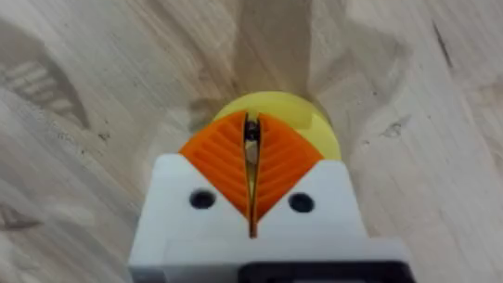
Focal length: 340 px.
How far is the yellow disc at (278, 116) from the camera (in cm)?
20.1
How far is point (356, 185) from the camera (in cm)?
24.0
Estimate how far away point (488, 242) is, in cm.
26.0
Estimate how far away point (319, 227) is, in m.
0.118
